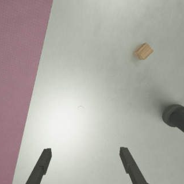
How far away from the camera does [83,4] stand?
1.123ft

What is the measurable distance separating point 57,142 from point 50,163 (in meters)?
0.12

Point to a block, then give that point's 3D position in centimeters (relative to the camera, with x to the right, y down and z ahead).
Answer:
(143, 51), at (15.4, -12.2, 35.3)

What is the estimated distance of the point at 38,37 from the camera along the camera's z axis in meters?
1.19

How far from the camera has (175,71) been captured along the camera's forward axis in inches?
16.14

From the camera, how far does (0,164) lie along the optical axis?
159.4cm

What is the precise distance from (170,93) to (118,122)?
22.0 centimetres

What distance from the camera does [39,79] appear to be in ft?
1.28

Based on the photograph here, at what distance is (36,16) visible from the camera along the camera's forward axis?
44.78 inches

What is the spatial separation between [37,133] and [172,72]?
1.844ft

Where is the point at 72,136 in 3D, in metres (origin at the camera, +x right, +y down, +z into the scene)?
(-0.086, 0.189, 0.459)

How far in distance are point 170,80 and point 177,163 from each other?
40.2 cm

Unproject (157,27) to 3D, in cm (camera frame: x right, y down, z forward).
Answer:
(20.4, -20.1, 37.0)

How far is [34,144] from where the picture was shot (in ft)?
1.51

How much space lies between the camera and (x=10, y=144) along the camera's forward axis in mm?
1512
